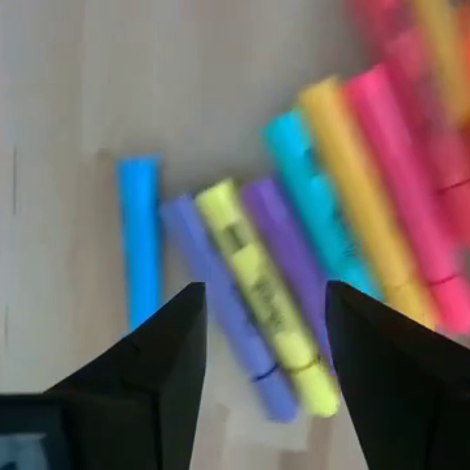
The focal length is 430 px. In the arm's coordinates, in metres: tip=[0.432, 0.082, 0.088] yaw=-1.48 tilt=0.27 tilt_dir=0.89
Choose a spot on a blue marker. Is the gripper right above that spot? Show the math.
Blue marker: at (304, 180)
Going straight down, the gripper lands at: (292, 244)
Offset right in the image: about 0.005 m
Offset up in the image: about 0.028 m
Image right, in the arm's axes = (cos(yaw), sin(yaw)) = (cos(-1.48), sin(-1.48)) = (0.091, -0.996)
Image up, in the arm's axes = (-sin(yaw), cos(yaw)) = (0.996, 0.091)
Move = offset right * image right + offset up * image up = 0.005 * (0.091, -0.996) + 0.028 * (0.996, 0.091) = (0.028, -0.002) m
Target = tip + move = (0.432, 0.082) + (0.028, -0.002) = (0.460, 0.080) m
Distance to move = sqrt(0.028^2 + (-0.002)^2) = 0.028 m
Lined up (within 0.02 m)? 0.028 >= 0.02, so no
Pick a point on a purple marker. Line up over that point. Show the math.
Purple marker: at (179, 216)
Going straight down, the gripper lands at: (292, 244)
Offset right in the image: about -0.050 m
Offset up in the image: about 0.012 m
Image right, in the arm's axes = (cos(yaw), sin(yaw)) = (cos(-1.48), sin(-1.48)) = (0.091, -0.996)
Image up, in the arm's axes = (-sin(yaw), cos(yaw)) = (0.996, 0.091)
Move = offset right * image right + offset up * image up = -0.050 * (0.091, -0.996) + 0.012 * (0.996, 0.091) = (0.007, 0.051) m
Target = tip + move = (0.432, 0.082) + (0.007, 0.051) = (0.439, 0.133) m
Distance to move = sqrt(0.007^2 + 0.051^2) = 0.051 m
Lined up to begin with (within 0.02 m)? 0.051 >= 0.02, so no
